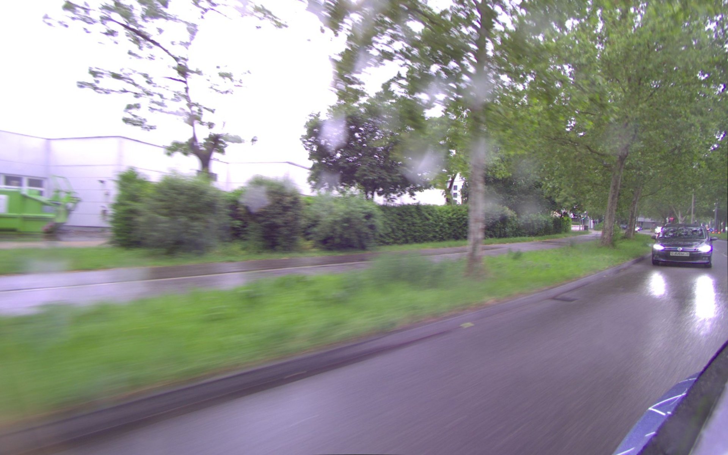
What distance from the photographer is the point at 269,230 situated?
13750mm

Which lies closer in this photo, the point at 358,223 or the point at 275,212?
the point at 275,212

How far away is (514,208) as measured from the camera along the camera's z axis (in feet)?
121

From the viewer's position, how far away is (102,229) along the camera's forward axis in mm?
13117

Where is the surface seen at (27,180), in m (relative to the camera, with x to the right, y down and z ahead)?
(-21.17, -2.62, 24.04)

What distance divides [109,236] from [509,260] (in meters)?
13.8

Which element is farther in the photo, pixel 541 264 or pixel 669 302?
pixel 541 264

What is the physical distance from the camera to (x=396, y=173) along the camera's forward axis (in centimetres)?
2133

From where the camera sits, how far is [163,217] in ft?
36.2

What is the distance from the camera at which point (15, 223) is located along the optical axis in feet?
65.1

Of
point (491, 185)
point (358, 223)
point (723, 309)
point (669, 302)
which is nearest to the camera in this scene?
point (723, 309)

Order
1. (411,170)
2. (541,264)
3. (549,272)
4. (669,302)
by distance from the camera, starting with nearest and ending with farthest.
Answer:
(669,302) < (549,272) < (541,264) < (411,170)

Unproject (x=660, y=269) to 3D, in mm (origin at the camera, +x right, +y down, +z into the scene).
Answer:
(10233, 1525, 12770)

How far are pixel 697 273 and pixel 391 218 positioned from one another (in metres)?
13.3

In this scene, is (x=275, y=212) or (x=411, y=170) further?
(x=411, y=170)

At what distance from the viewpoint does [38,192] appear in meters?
25.1

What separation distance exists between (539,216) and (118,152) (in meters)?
40.8

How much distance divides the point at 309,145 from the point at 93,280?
52.2 feet

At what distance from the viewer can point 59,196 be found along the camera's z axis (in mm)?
24712

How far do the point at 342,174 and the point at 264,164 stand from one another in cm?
1041

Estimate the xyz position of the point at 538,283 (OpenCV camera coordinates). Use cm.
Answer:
(411, 133, 863)

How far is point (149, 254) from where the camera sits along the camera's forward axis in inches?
478

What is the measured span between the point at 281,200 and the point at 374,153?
30.7ft
